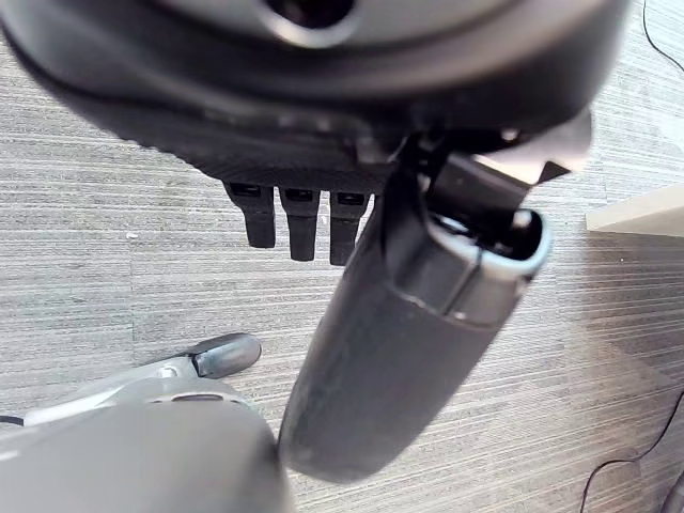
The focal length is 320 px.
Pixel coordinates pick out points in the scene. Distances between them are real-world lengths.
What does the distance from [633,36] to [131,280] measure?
164.8cm

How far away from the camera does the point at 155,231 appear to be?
575 millimetres

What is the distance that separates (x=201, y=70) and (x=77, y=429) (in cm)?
14.9

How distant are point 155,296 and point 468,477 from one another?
2.317 ft

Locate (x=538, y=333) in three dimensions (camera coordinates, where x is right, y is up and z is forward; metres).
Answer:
(0.433, -0.152, 0.769)

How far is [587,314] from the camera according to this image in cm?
82.3

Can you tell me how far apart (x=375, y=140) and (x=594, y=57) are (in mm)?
30

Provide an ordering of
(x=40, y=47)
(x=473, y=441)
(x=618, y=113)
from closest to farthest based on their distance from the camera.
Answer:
(x=40, y=47) → (x=473, y=441) → (x=618, y=113)

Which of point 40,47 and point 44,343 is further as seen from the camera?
point 44,343

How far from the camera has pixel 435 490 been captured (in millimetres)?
646

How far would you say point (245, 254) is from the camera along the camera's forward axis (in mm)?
611

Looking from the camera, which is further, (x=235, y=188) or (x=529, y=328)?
(x=529, y=328)

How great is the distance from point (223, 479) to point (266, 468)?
0.018 m

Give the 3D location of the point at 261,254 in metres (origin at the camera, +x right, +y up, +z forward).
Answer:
(-0.184, 0.030, 0.618)

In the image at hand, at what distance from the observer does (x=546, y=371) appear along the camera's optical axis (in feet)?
2.501

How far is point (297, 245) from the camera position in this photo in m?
0.172

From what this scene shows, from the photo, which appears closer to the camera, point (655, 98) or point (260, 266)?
point (260, 266)

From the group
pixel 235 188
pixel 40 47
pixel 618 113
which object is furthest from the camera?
pixel 618 113

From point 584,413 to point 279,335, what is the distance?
751mm

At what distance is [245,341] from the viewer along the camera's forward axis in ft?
1.873

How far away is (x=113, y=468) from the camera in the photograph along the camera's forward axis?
106mm

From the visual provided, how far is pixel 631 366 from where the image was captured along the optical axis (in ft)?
2.770

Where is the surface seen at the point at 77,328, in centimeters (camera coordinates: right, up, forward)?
(-45.7, -9.5, 52.6)
